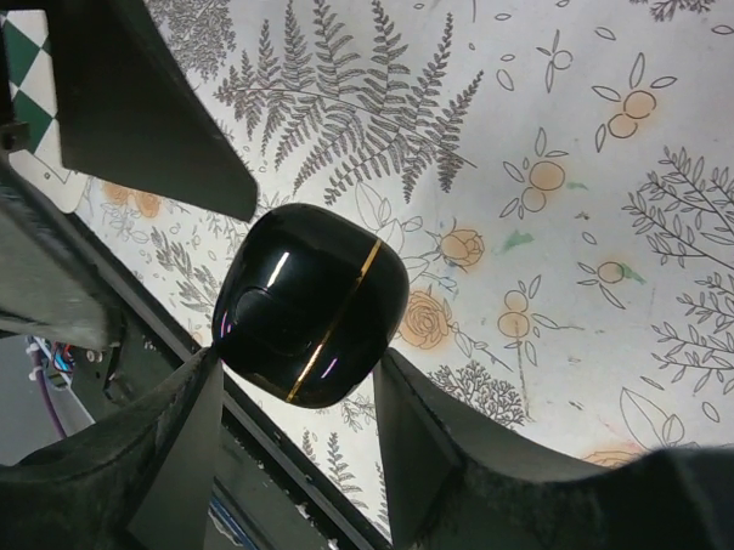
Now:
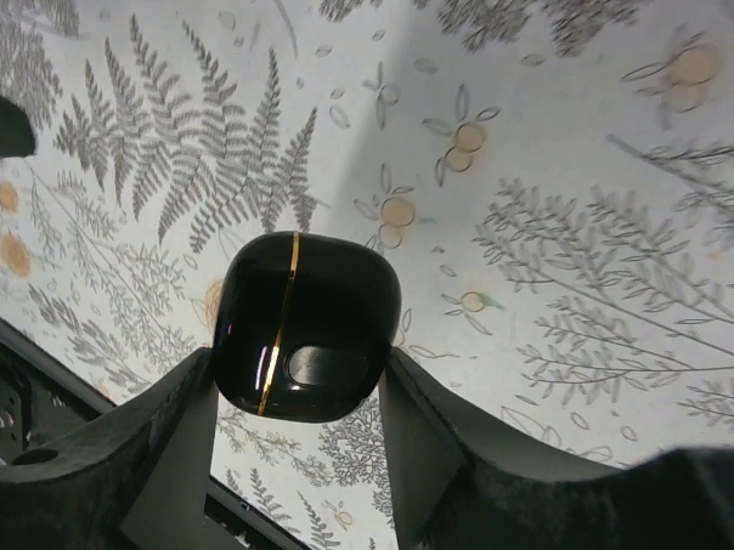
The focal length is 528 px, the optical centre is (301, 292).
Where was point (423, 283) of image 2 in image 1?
[559, 249]
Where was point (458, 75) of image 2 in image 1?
[640, 43]
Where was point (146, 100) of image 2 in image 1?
[314, 57]
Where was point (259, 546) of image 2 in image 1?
[317, 520]
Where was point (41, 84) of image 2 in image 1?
[217, 39]
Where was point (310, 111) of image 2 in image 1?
[476, 73]
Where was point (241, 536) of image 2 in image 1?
[301, 506]
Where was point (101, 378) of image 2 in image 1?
[199, 324]
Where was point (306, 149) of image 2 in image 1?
[464, 110]
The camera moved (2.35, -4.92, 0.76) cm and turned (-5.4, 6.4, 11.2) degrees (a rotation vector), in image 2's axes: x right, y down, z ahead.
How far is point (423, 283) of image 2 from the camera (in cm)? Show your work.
Match in image 1: (559, 249)
Lens distortion: small
Without the rotation = (559, 249) rotated by (5.4, -6.4, -11.2) degrees = (476, 159)
Shift in y = 159 - 283 = -124 px
Pixels from centre = 159 - 292 = -133 px
Depth = (focal length × move down - pixels from centre × move ahead) / shift = (528 × (-4.92) - (-133) × 0.76) / (-124) = (-2597.76 - (-101.08)) / (-124) = -2496.68 / (-124) = 20.1 cm
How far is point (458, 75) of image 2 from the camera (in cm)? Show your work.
Match in image 1: (640, 43)
Lens distortion: small
Without the rotation = (640, 43) rotated by (5.4, -6.4, -11.2) degrees = (520, -60)
Shift in y = -60 - 75 = -135 px
Pixels from centre = -60 - 292 = -352 px
Depth = (focal length × move down - pixels from centre × move ahead) / shift = (528 × (-4.92) - (-352) × 0.76) / (-135) = (-2597.76 - (-267.52)) / (-135) = -2330.24 / (-135) = 17.3 cm
